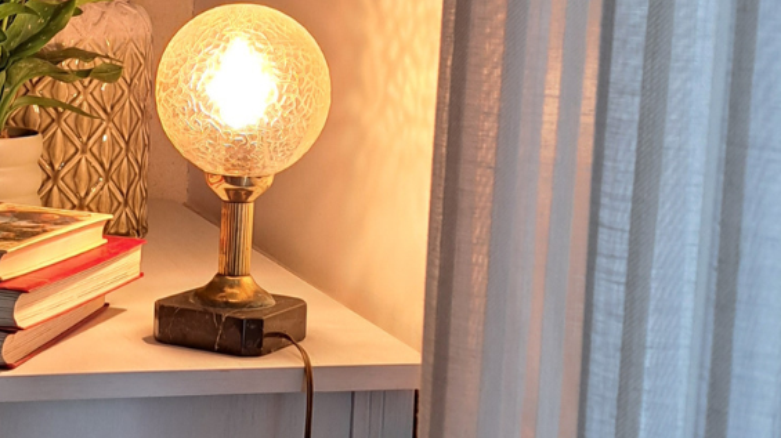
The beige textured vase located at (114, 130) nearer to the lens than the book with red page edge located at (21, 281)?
No.
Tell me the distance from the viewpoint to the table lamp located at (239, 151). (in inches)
58.6 inches.
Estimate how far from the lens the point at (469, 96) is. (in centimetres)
130.6 centimetres.
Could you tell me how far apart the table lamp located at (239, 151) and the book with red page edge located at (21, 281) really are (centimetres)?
19.6 centimetres.
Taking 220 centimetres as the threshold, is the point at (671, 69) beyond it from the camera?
No.
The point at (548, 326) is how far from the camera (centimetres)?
123.9 centimetres.
